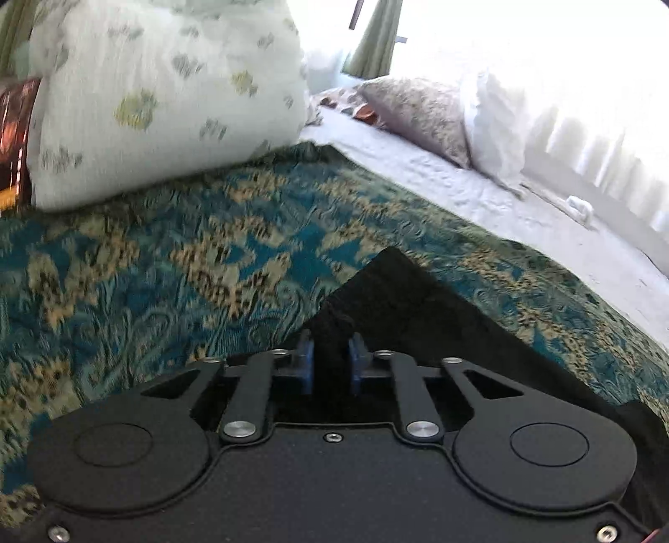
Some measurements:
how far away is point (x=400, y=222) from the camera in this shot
approximately 39.9 cm
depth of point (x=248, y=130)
approximately 37.5 cm
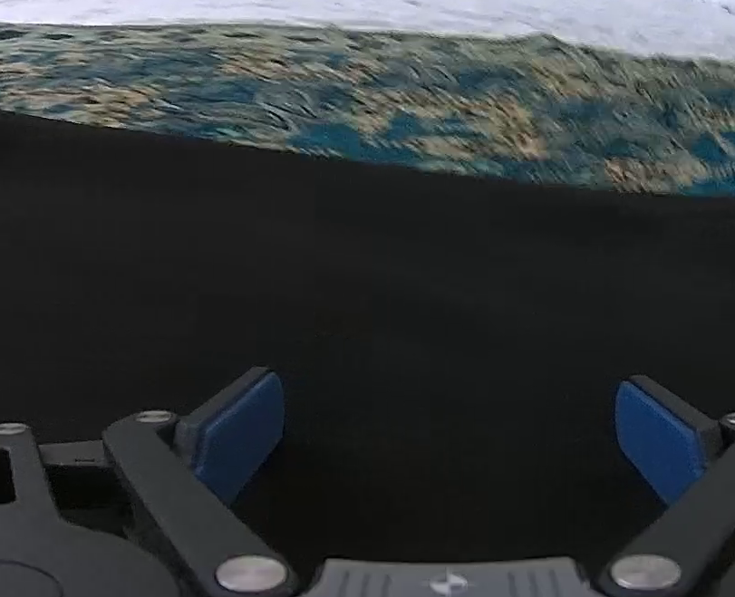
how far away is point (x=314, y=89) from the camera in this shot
approximately 41.5 cm
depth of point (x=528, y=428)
approximately 17.1 cm
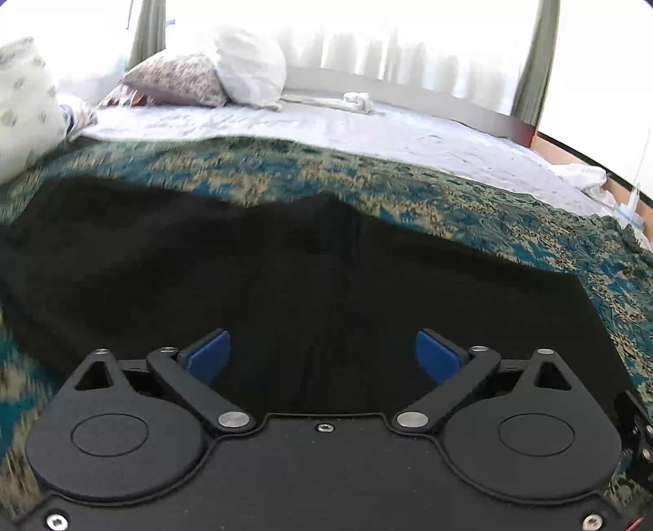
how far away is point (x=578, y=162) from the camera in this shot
approximately 101.4 cm
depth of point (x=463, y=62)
approximately 131.3 cm
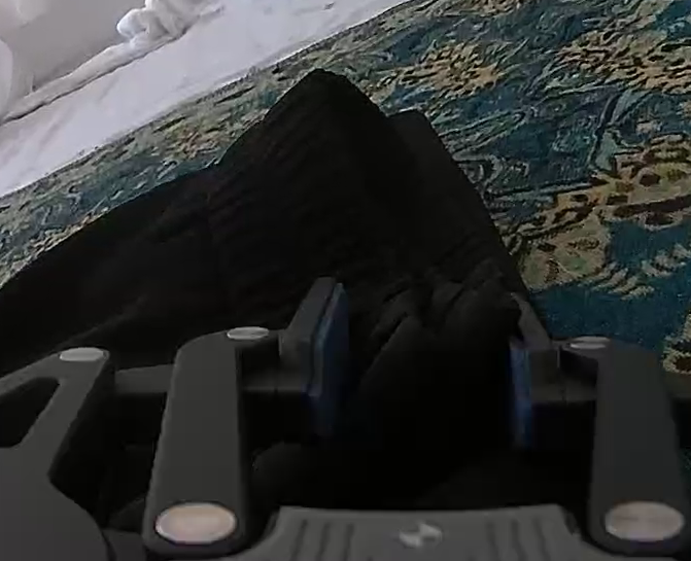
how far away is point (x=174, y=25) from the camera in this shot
approximately 123.9 cm
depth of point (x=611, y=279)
approximately 18.2 cm
